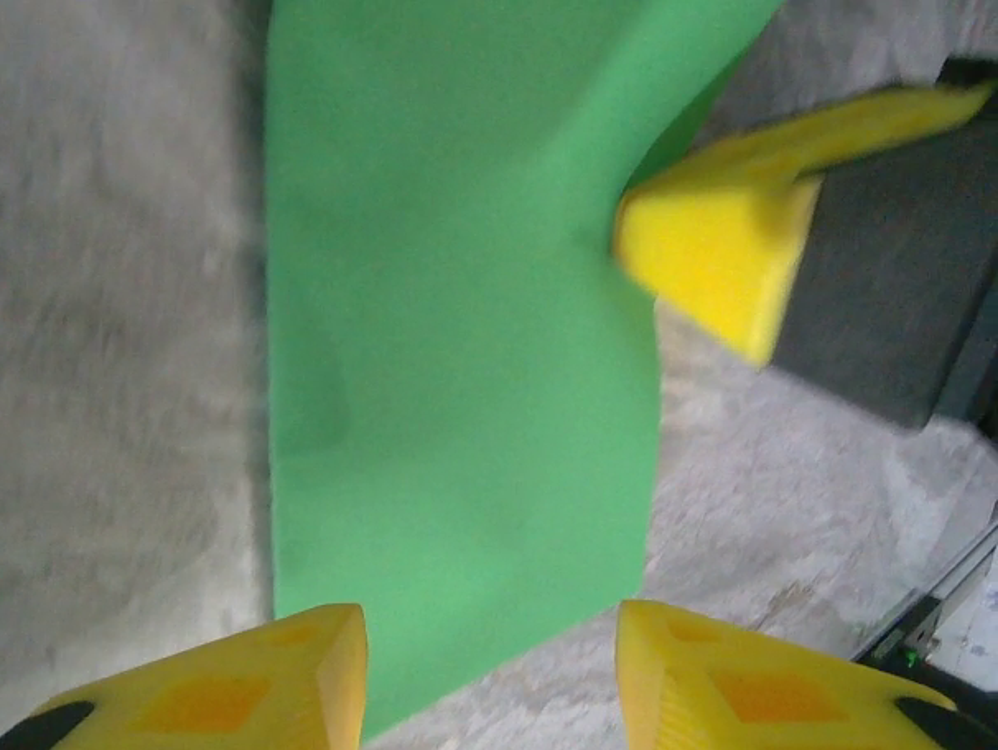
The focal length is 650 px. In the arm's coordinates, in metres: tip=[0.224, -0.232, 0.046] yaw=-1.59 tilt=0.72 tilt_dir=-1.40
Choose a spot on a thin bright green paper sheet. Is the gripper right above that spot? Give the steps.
Thin bright green paper sheet: pixel (465, 360)
Where the gripper would land: (368, 545)
Gap right in the image ≈ 0.022 m
Gap up in the image ≈ 0.031 m
Image right, in the arm's axes = (cos(yaw), sin(yaw)) = (cos(-1.59), sin(-1.59)) = (-0.019, -1.000)
Image up, in the arm's axes = (-sin(yaw), cos(yaw)) = (1.000, -0.019)
Move = gap right × image right + gap up × image up = 0.022 × (-0.019, -1.000) + 0.031 × (1.000, -0.019) = (0.031, -0.023) m
Goal = tip + move = (0.224, -0.232) + (0.031, -0.023) = (0.255, -0.255) m
Length of the move = √(0.031² + (-0.023)²) = 0.039 m
Lined up (within 0.02 m)? 0.039 ≥ 0.02, so no
